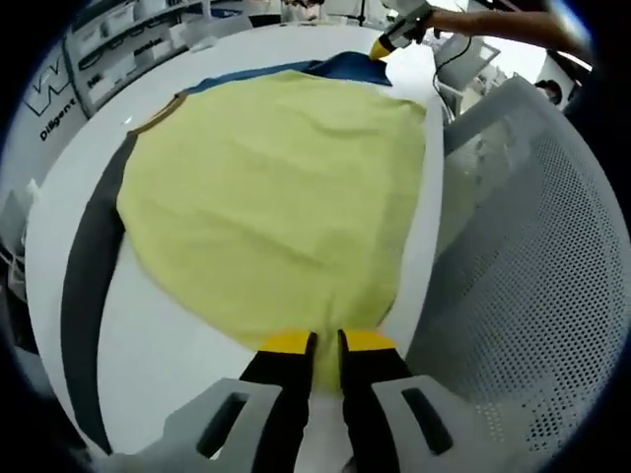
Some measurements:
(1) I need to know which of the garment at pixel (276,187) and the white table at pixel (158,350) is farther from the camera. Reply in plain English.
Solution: The garment is deeper.
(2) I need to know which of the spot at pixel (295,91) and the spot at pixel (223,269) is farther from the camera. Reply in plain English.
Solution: The spot at pixel (295,91) is deeper.
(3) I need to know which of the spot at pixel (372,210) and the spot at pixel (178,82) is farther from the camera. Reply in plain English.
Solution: The spot at pixel (178,82) is deeper.
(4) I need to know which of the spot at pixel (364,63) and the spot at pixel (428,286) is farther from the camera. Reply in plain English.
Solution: The spot at pixel (364,63) is deeper.
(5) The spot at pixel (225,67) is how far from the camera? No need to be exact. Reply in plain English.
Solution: It's roughly 0.34 meters from the lens.
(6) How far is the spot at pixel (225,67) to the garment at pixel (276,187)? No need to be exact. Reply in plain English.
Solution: Approximately 0.44 meters.
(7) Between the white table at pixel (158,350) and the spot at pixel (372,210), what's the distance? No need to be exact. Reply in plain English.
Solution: I get 0.20 meters.
